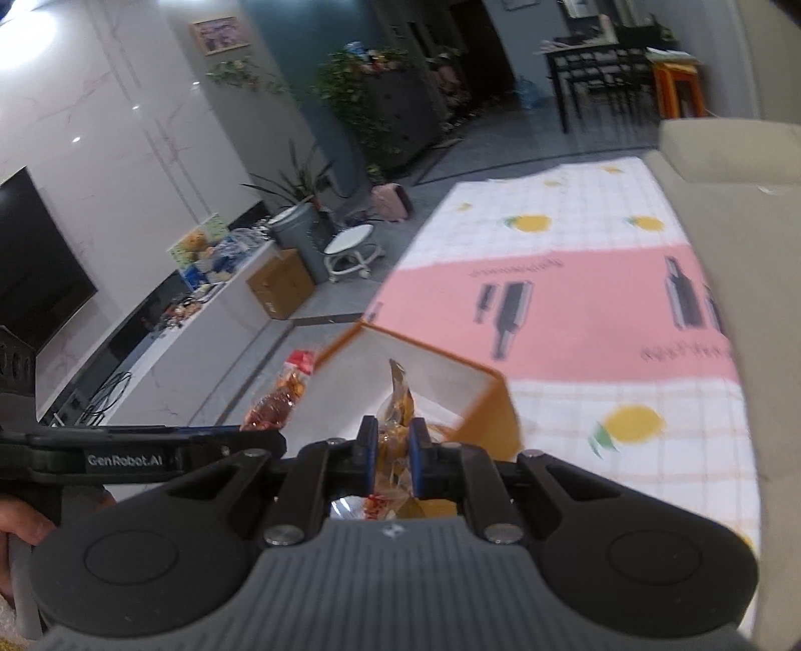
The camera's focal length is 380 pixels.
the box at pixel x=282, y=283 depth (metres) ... 1.75
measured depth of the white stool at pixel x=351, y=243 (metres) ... 1.71
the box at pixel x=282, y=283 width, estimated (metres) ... 0.28
